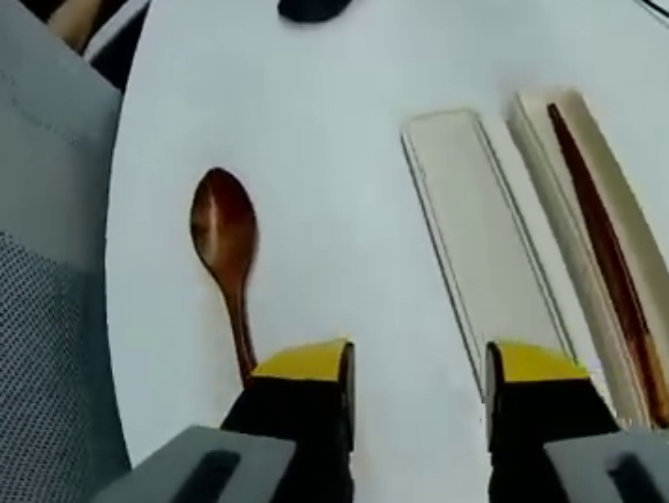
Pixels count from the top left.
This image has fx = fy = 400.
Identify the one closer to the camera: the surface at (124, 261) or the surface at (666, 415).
the surface at (666, 415)

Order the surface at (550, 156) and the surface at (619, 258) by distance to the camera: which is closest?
the surface at (619, 258)

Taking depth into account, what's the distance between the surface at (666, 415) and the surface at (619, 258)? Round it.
10 centimetres

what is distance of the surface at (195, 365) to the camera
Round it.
20 centimetres

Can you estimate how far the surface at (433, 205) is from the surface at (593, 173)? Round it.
11 centimetres

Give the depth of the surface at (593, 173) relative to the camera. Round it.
21 centimetres

